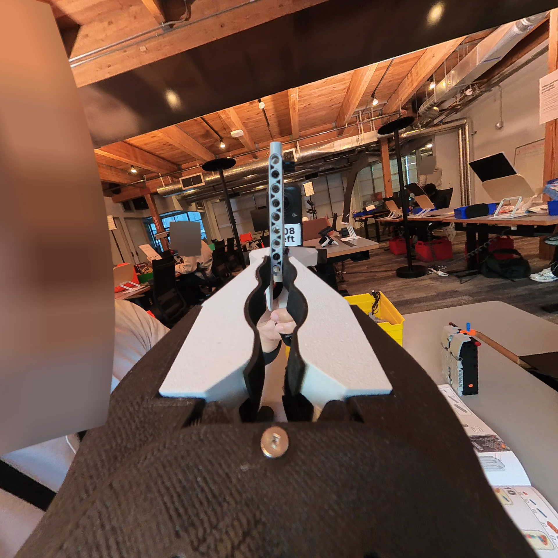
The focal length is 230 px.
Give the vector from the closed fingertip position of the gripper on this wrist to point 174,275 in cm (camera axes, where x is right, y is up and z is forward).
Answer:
(-118.8, 2.1, 250.4)

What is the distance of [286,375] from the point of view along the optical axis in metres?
0.592

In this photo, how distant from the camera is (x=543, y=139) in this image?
429.6 centimetres

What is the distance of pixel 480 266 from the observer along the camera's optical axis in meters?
2.666

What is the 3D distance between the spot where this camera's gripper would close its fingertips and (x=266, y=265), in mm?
27

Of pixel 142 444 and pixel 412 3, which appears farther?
pixel 412 3

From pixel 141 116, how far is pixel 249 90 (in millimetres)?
1266

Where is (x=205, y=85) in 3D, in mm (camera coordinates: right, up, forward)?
(-782, 2064, 2494)

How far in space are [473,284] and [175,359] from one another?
3.265 meters

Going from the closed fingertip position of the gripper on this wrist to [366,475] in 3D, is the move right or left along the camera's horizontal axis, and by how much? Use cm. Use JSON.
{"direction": "right", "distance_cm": 1.9}

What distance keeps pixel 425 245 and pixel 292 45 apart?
3.022 meters

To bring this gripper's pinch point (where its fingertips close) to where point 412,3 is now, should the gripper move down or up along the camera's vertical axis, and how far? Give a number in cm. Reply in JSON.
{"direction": "up", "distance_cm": 252.7}

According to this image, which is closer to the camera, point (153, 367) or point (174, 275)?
point (153, 367)

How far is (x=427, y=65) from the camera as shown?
418.9 cm

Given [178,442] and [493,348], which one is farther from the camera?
[493,348]

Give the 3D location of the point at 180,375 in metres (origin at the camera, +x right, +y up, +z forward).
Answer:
(-0.029, -0.028, 0.068)

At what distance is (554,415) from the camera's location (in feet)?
1.189

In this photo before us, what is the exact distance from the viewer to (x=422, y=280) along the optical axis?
297.8cm

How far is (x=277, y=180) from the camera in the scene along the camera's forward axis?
141 millimetres

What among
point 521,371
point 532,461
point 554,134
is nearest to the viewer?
point 532,461

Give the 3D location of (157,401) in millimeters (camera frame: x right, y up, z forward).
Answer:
(-32, -32, 62)

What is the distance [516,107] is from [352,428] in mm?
7461

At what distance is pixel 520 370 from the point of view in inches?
17.98

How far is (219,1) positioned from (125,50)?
1093 mm

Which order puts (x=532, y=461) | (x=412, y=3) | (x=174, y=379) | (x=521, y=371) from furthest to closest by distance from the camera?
1. (x=412, y=3)
2. (x=521, y=371)
3. (x=532, y=461)
4. (x=174, y=379)

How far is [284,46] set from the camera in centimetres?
232.7

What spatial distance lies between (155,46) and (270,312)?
3.497m
